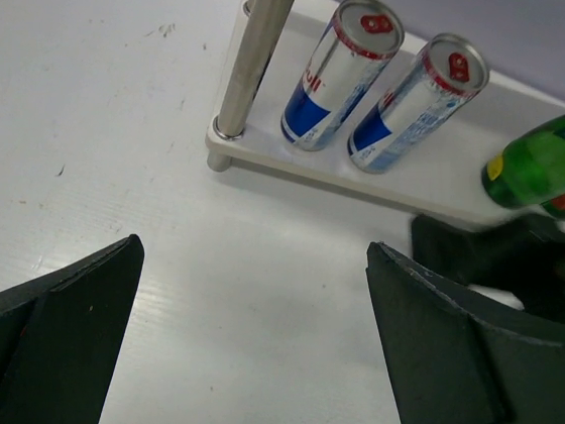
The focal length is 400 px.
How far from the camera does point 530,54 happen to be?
1.902ft

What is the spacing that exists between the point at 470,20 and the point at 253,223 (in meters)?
0.434

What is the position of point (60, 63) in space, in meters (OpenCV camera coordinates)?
(-0.233, -0.156, 0.399)

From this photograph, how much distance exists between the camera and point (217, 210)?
1.293 feet

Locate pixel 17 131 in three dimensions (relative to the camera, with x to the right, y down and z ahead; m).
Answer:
(-0.251, -0.076, 0.361)

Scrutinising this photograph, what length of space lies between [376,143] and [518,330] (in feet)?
0.953

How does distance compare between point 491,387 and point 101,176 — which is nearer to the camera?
point 491,387

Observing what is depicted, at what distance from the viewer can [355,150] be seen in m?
0.372

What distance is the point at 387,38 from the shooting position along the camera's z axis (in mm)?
269

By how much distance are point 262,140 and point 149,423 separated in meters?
0.255

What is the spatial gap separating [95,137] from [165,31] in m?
0.164

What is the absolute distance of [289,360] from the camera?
36.3 centimetres

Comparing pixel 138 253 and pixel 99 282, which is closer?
pixel 99 282

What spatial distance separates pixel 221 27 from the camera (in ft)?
1.581

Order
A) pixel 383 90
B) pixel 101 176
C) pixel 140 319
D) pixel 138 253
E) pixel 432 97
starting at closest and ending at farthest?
1. pixel 138 253
2. pixel 432 97
3. pixel 140 319
4. pixel 101 176
5. pixel 383 90

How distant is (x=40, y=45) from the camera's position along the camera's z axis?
40.0cm

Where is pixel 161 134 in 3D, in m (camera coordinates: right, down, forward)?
(-0.126, -0.080, 0.405)

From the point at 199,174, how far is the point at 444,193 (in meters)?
0.252

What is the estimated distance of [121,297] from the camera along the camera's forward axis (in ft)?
0.425

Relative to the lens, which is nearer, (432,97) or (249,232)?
(432,97)

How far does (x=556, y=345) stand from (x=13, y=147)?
0.423 metres

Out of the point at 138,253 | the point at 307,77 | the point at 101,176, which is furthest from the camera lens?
the point at 101,176

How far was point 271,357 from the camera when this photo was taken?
1.178 ft
